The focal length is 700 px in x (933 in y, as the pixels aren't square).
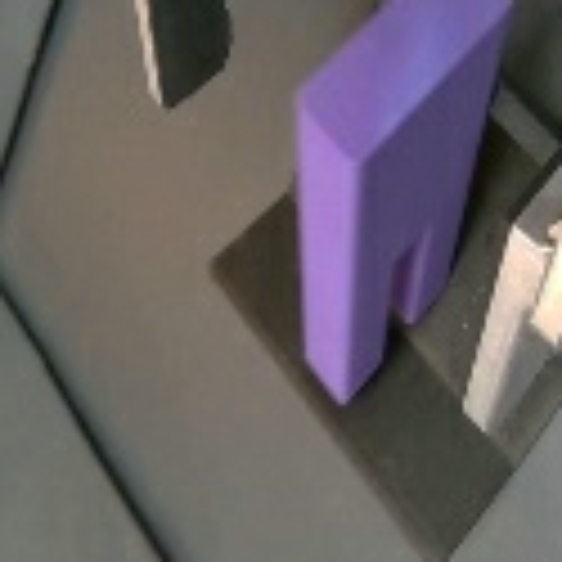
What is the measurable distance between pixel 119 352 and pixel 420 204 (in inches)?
8.21

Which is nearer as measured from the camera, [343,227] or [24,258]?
[343,227]

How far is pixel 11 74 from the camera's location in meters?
0.37

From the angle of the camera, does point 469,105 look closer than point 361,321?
Yes

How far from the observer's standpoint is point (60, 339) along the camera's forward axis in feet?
1.24

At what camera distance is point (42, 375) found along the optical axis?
374 millimetres

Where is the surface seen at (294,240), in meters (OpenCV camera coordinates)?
(0.005, -0.012, 0.276)

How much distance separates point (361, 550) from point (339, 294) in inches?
4.89

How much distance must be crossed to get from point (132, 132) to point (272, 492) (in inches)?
5.67

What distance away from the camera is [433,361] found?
255 mm

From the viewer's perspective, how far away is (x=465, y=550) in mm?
258

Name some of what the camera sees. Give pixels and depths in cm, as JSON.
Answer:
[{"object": "fixture", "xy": [433, 487], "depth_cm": 23.5}]

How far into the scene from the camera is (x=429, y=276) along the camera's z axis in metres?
0.23

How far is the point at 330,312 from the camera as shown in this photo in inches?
7.91

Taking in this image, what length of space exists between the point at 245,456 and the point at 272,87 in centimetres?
12.1

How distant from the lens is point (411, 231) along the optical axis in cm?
19.2

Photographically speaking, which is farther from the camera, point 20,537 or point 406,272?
point 20,537

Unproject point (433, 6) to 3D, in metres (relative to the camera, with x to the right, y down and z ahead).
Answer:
(0.035, -0.047, 0.163)
